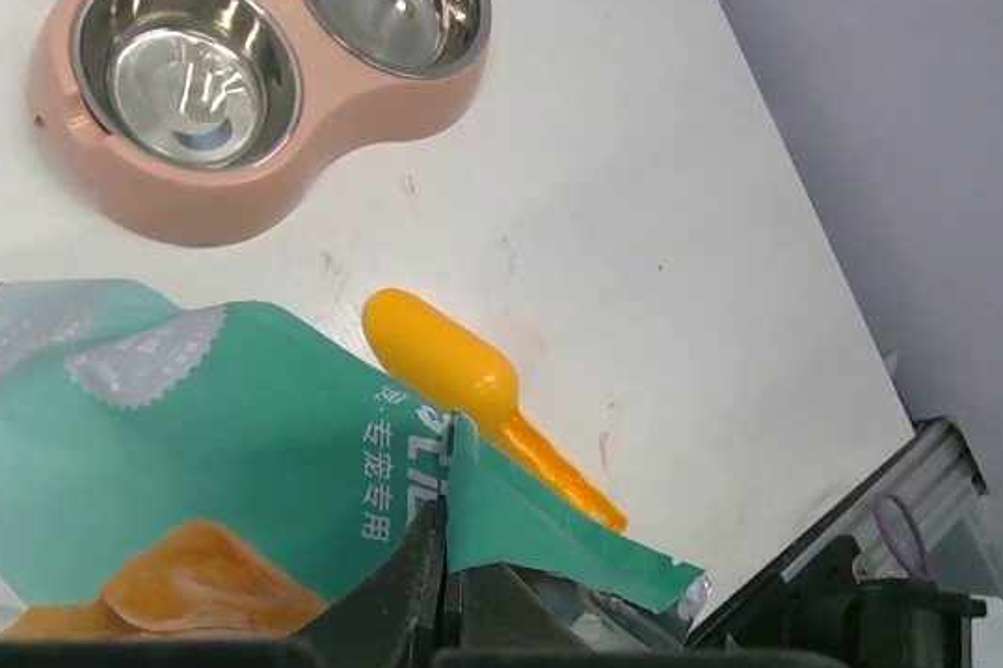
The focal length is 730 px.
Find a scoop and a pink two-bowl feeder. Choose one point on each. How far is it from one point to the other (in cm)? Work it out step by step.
Scoop: at (432, 354), depth ≈ 46.4 cm
Pink two-bowl feeder: at (196, 95), depth ≈ 42.7 cm
Gap across the image ≈ 20.3 cm
Depth gap = 46.4 − 42.7 = 3.7 cm
Total distance = √(gap across the image² + depth gap²) = √(20.3² + 3.7²) = 20.6 cm
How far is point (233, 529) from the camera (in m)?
0.172
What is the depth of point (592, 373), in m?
0.552
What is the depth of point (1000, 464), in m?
0.722
